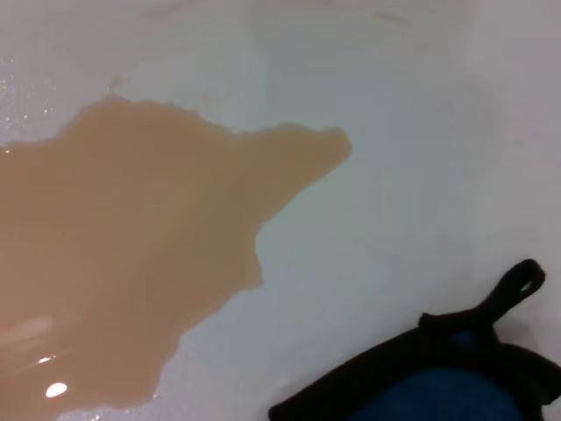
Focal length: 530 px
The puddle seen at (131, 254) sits two hundred millimetres from the camera.
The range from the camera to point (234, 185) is two hundred eleven millimetres.
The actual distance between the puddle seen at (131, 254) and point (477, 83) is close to one hundred sixty-two millimetres.
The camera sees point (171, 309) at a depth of one hundred ninety-six millimetres.
